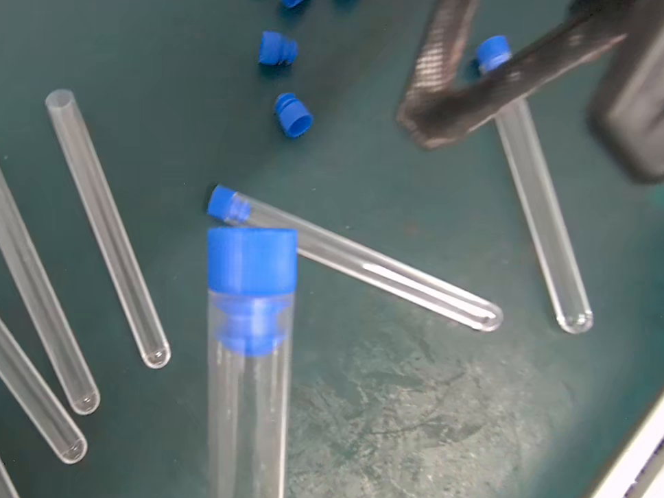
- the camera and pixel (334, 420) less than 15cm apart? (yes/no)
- No
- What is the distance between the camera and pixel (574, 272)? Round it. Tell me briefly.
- About 28cm.
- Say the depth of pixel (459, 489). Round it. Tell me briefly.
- Somewhere near 23cm.
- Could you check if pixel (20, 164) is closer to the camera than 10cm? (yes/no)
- No
